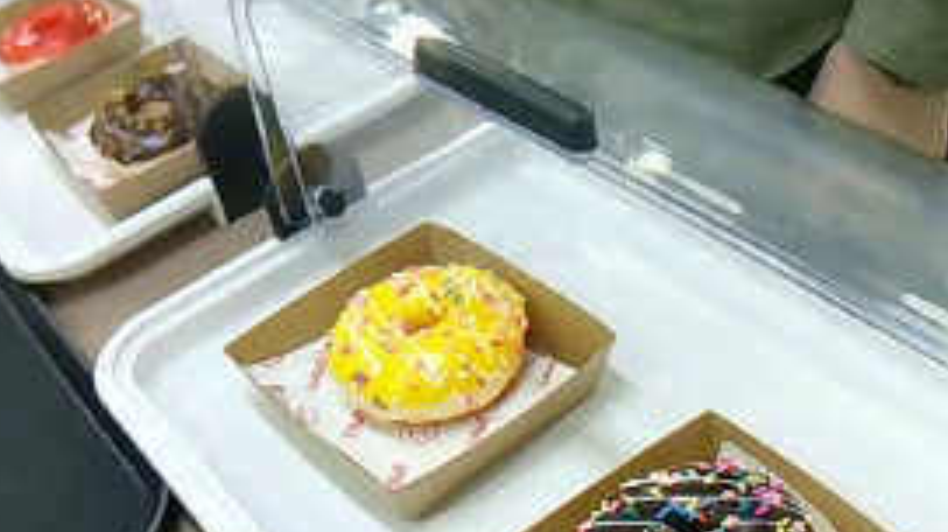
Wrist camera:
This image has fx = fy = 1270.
What's the minimum gripper opening that fits around the yellow donut located at (425, 341) (centimeters)?
9.0

